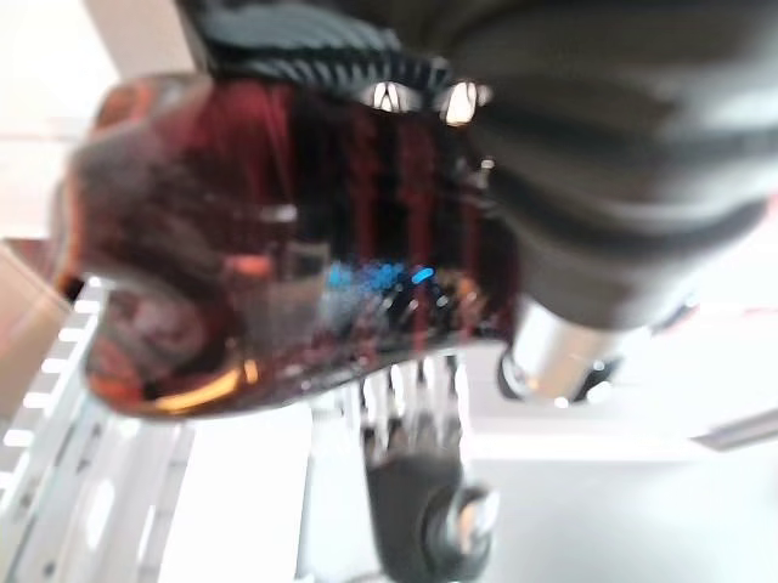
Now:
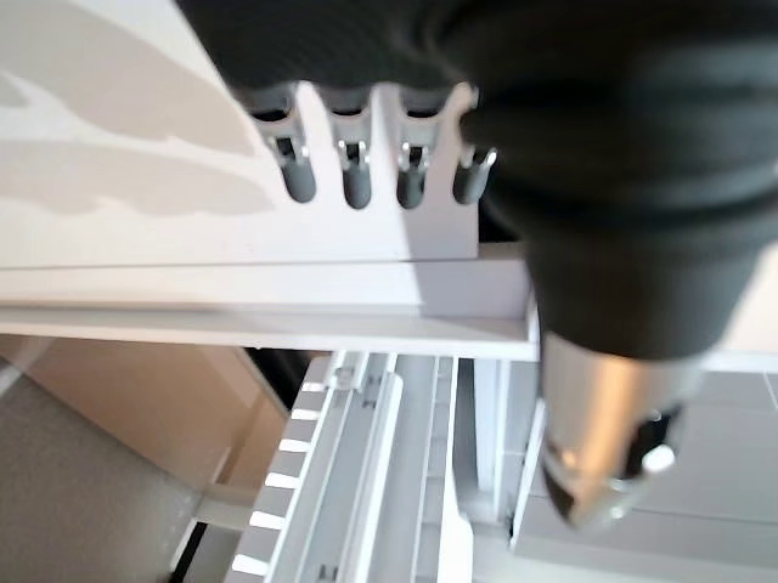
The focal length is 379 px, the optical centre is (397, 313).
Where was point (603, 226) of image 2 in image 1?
on the gripper
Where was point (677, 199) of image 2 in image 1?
on the gripper
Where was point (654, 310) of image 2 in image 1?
on the gripper
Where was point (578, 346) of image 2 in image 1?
on the gripper
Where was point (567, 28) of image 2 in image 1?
on the gripper
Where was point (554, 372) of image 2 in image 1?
on the gripper
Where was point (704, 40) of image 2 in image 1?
on the gripper
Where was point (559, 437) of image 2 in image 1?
on the gripper
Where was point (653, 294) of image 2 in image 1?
on the gripper
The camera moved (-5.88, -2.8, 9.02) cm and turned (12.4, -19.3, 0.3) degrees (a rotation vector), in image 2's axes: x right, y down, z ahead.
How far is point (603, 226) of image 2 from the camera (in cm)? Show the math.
Match in image 1: it moves with the camera, so can't triangulate
Estimated depth ≈ 5.7 cm
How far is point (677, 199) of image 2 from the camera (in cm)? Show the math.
Match in image 1: it moves with the camera, so can't triangulate
Estimated depth ≈ 5.2 cm
